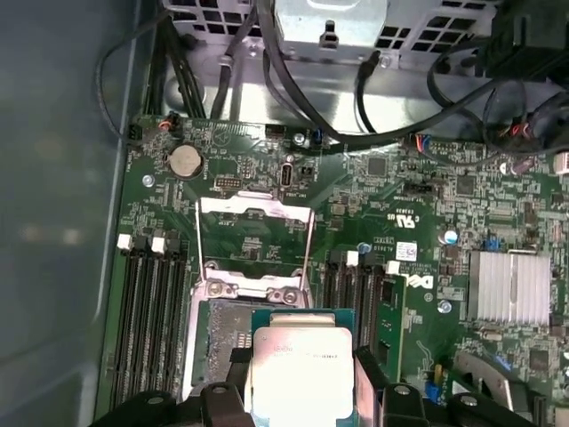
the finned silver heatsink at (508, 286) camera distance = 21.0cm
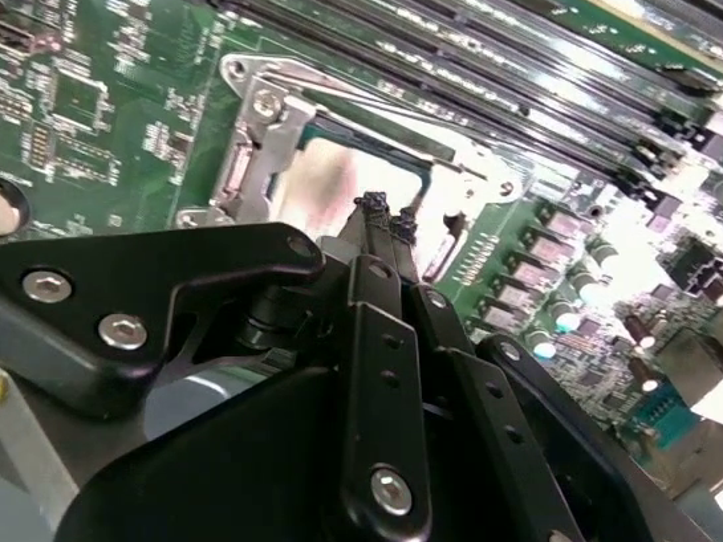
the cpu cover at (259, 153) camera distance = 16.5cm
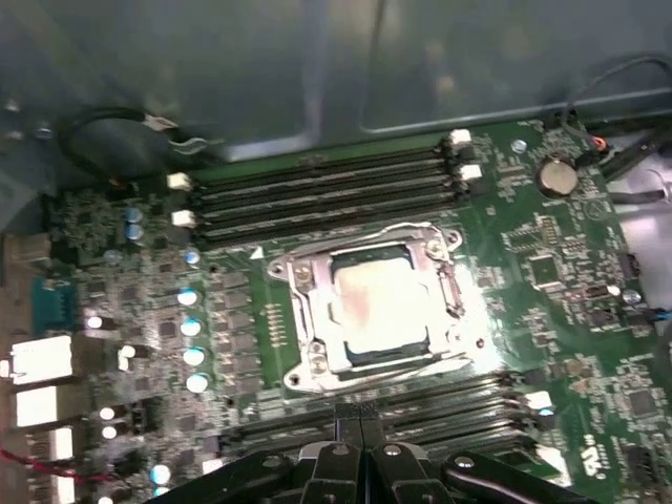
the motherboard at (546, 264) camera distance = 22.2cm
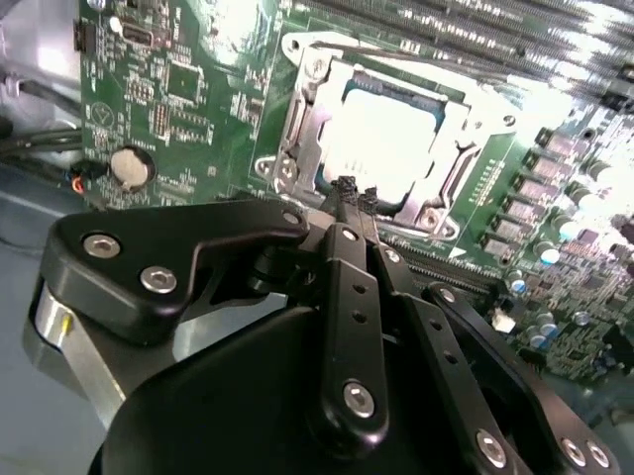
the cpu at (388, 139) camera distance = 16.6cm
